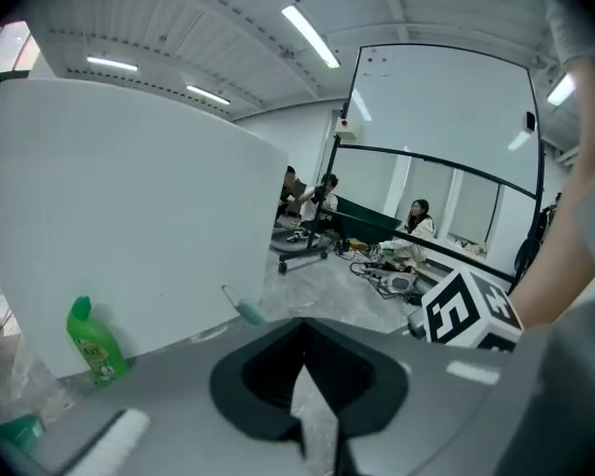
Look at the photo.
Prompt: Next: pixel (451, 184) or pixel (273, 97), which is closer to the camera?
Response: pixel (451, 184)

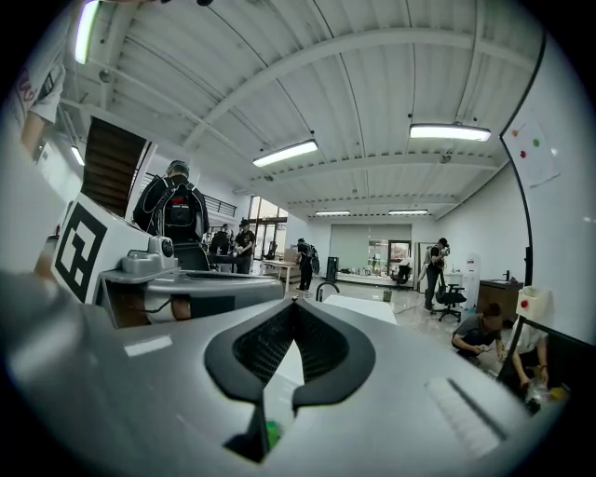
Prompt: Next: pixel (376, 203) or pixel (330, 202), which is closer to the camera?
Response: pixel (376, 203)

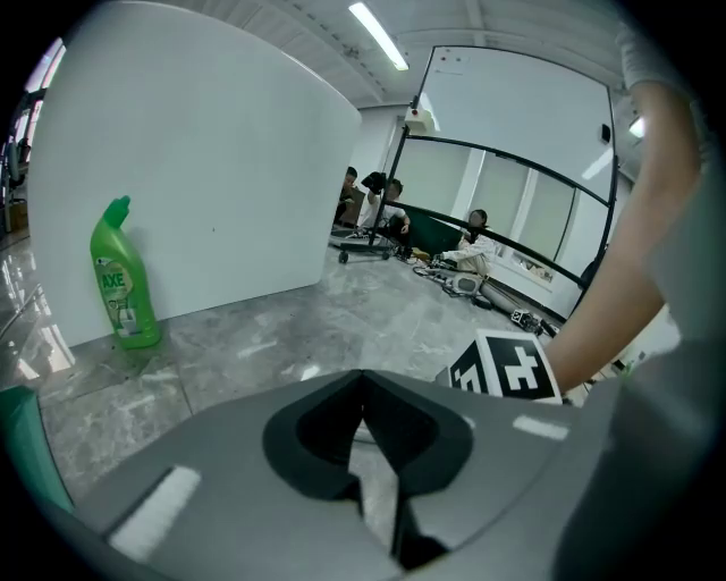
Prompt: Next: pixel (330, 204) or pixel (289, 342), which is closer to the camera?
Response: pixel (289, 342)

